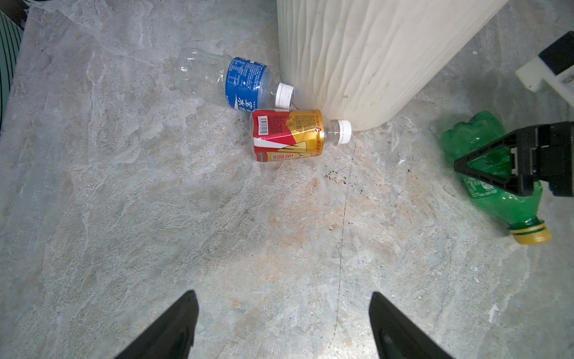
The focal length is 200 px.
For the blue label to reach the green bottle, which vertical direction in the image does it need to move?
Answer: down
In this image, would the blue label be right or left of the green bottle?
Answer: left
With the gripper camera view in mind, would the blue label be wider than 3 inches? Yes or no?
Answer: No
